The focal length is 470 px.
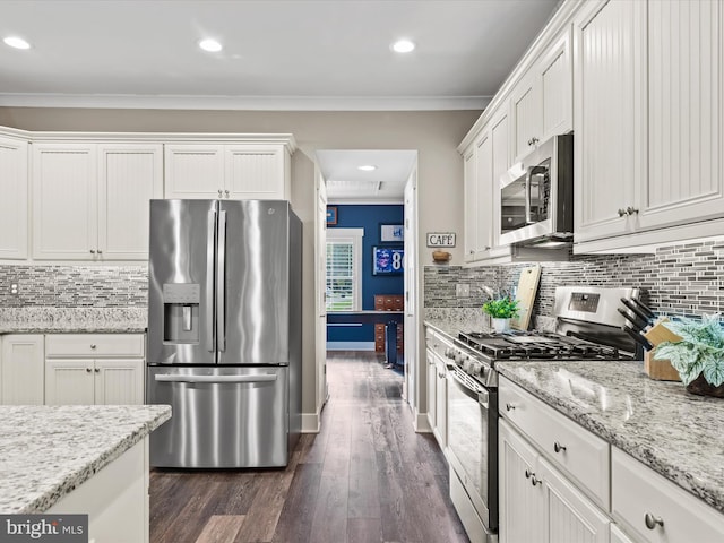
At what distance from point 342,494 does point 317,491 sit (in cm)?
16

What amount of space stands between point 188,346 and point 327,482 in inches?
49.3

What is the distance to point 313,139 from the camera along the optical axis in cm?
405

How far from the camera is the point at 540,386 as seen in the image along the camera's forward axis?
58.2 inches

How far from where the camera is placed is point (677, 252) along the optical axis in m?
1.82

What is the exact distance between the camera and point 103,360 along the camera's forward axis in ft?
11.2

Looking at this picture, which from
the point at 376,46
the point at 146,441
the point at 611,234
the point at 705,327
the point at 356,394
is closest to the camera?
the point at 146,441

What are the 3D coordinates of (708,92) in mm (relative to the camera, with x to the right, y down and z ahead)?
(888, -459, 1214)

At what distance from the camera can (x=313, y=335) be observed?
402 cm

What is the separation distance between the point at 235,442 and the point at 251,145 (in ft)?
7.14

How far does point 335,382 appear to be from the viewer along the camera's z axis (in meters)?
5.85

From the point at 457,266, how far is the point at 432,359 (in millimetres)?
901

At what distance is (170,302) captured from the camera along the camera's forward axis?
3.13 meters

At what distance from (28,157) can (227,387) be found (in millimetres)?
2443

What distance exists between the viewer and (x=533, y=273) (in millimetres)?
3236

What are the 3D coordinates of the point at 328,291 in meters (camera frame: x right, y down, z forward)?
(-0.61, 0.36, 8.61)

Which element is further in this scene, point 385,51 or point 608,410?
point 385,51

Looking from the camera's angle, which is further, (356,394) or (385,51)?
(356,394)

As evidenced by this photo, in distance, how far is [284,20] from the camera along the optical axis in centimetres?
279

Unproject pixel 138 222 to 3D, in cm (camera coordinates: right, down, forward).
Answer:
(-174, -38, 369)

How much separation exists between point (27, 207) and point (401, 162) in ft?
10.4

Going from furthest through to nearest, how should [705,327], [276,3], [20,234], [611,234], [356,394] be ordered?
1. [356,394]
2. [20,234]
3. [276,3]
4. [611,234]
5. [705,327]

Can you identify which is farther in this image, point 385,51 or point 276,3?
point 385,51
